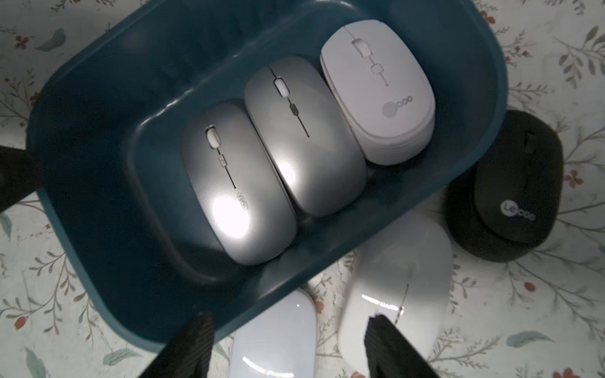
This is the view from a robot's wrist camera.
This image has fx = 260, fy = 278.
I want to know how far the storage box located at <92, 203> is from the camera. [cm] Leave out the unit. 16.0
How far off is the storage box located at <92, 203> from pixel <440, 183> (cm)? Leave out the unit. 20.3
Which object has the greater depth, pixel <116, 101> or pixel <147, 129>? pixel <147, 129>
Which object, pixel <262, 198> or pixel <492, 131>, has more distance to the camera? pixel <262, 198>
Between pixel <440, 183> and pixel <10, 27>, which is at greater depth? pixel <10, 27>
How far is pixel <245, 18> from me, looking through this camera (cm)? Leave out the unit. 18.9
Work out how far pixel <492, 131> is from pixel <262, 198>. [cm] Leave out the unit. 13.3
